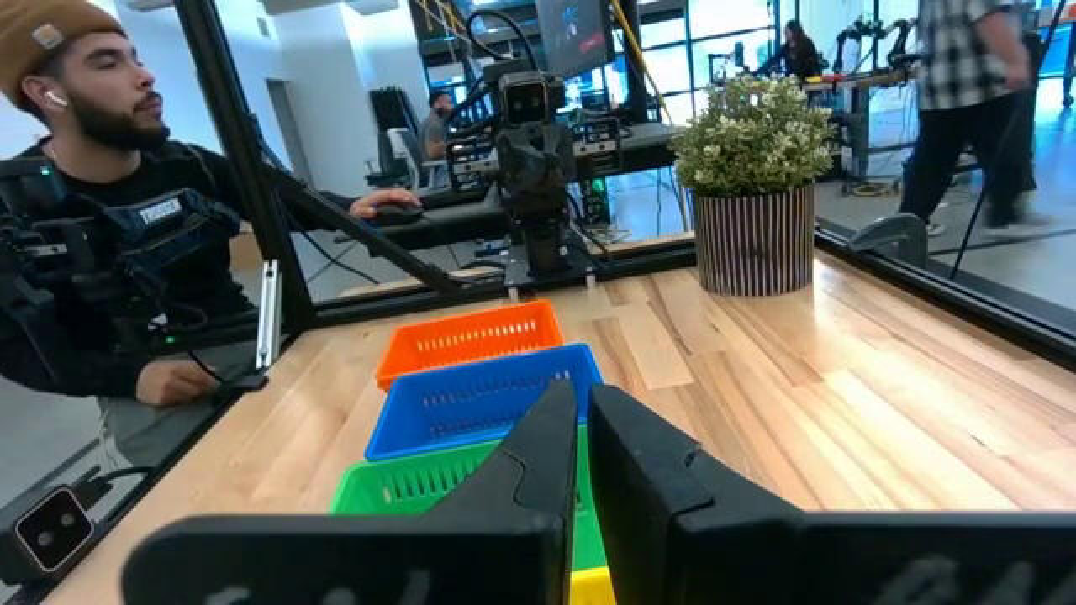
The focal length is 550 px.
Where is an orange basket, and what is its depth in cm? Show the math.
Pixel: (461, 338)
Opposite edges: (381, 361), (553, 317)
Span in pixels = √((553 − 381)² + (361 − 317)²) = 178 px
Real span ≈ 14.8 cm
Distance from the camera = focal length × real span / span in pixels = 550 × 14.8 / 178 = 45.7 cm
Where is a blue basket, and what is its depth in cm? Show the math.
Pixel: (454, 405)
Opposite edges: (379, 421), (600, 379)
Span in pixels = √((600 − 379)² + (421 − 379)²) = 225 px
Real span ≈ 15.8 cm
Distance from the camera = focal length × real span / span in pixels = 550 × 15.8 / 225 = 38.6 cm
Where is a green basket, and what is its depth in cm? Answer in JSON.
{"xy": [397, 486], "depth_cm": 31.5}
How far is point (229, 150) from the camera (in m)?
0.684
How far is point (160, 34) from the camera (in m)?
4.246
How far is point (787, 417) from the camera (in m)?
0.403
